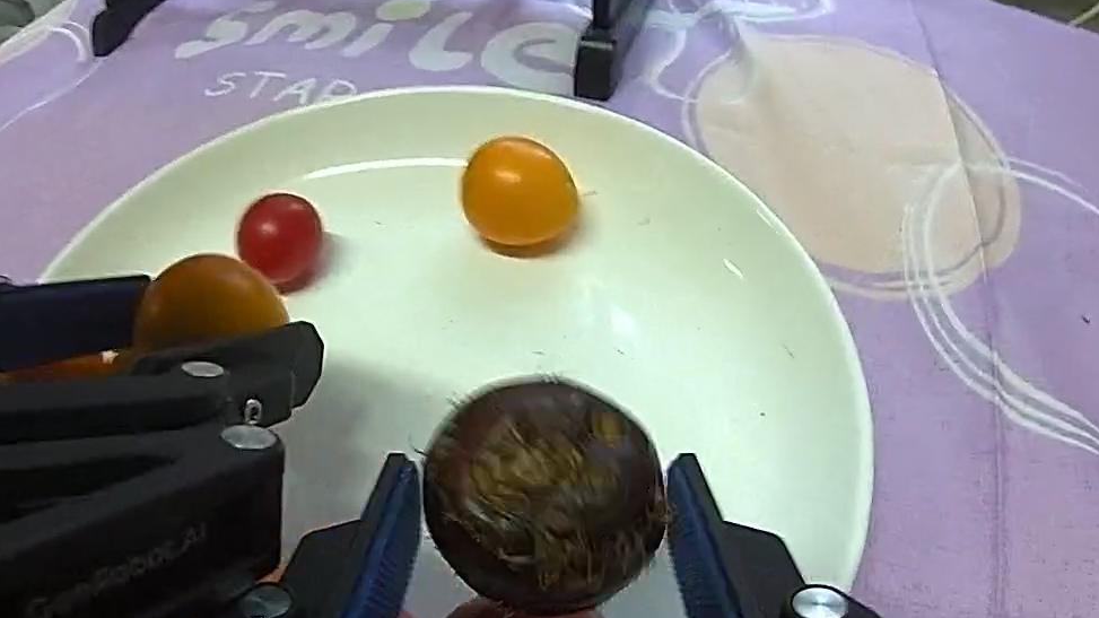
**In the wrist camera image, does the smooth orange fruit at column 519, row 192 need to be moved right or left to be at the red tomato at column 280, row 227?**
left

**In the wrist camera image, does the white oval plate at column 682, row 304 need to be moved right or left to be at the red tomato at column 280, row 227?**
left

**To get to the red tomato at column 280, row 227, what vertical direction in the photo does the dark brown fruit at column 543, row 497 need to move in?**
up

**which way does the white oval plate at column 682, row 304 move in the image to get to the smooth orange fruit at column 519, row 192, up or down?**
up

